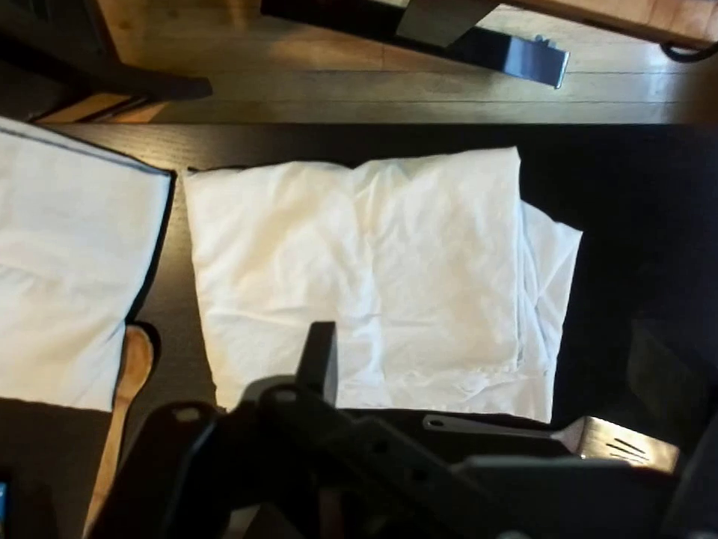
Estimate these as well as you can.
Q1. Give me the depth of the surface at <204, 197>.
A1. ~21 inches

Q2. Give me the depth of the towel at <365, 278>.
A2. ~22 inches

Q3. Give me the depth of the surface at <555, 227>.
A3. ~22 inches

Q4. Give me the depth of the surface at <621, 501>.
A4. ~3 inches

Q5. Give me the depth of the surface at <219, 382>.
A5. ~23 inches

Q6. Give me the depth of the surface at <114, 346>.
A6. ~22 inches

